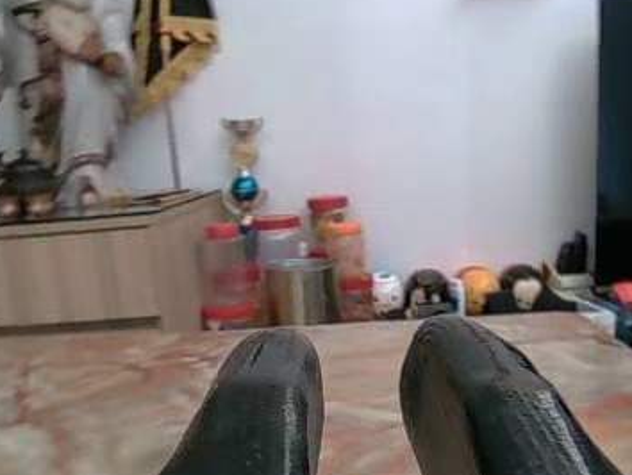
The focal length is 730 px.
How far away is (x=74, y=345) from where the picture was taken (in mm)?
1026

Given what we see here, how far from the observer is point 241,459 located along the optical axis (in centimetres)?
6.5

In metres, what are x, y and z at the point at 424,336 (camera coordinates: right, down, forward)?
(0.015, 0.014, 0.098)

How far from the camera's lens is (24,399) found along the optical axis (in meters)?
0.81

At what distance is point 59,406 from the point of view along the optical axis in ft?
2.53

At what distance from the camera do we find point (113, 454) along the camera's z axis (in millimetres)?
617

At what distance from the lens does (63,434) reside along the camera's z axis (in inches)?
26.64

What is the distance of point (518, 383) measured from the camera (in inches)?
2.96

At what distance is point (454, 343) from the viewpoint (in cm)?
9.0

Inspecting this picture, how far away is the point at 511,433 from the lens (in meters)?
0.07
